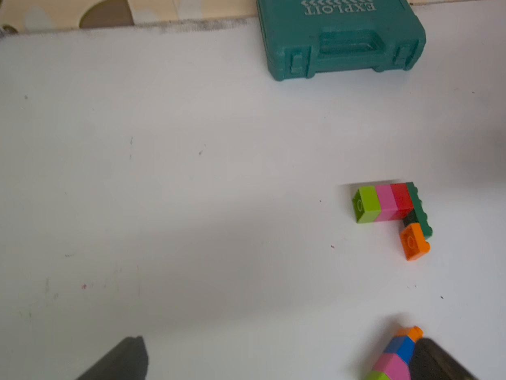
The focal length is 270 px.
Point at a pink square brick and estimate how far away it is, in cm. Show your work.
Location: (389, 207)
Endpoints: (386, 185), (386, 220)
Apparent size = 220 − 185 = 35 px
Physical size ≈ 3.9 cm
Distance = focal length × physical size / apparent size = 270 × 3.9 / 35 = 30.1 cm
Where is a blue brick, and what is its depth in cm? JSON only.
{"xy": [402, 345], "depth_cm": 25.3}
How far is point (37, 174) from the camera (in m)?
0.344
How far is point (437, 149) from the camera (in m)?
0.380
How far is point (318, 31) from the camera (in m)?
0.397
